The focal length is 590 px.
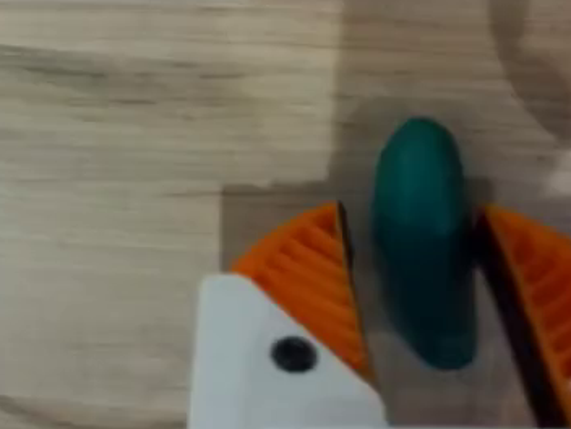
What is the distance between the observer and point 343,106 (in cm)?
20.1

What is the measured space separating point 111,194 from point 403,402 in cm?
13.9

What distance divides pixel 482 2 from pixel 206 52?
0.294ft

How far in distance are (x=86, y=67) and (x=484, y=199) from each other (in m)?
0.144

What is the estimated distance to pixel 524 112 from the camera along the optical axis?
204 millimetres

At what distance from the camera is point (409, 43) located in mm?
196

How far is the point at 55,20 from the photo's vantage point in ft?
0.622

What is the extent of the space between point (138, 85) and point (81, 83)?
1.9 cm

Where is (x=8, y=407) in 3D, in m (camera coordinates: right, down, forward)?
(-0.112, 0.078, 0.232)

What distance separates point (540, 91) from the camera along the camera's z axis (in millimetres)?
201

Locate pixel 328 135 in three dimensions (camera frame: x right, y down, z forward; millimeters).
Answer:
(15, -27, 204)

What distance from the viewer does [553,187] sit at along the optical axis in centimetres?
21.1

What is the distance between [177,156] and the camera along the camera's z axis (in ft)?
0.671

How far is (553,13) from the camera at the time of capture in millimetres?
194
